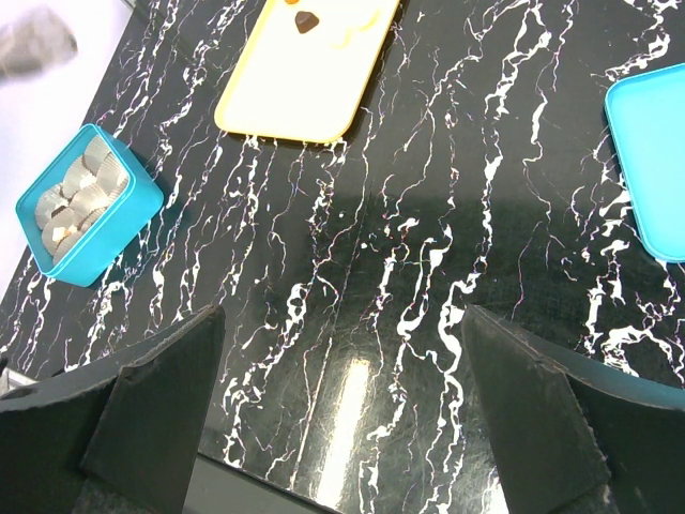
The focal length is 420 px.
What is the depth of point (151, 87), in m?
0.70
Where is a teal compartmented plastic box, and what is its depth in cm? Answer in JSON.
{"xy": [107, 246], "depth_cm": 58.1}
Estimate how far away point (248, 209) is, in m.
0.53
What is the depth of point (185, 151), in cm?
61.5
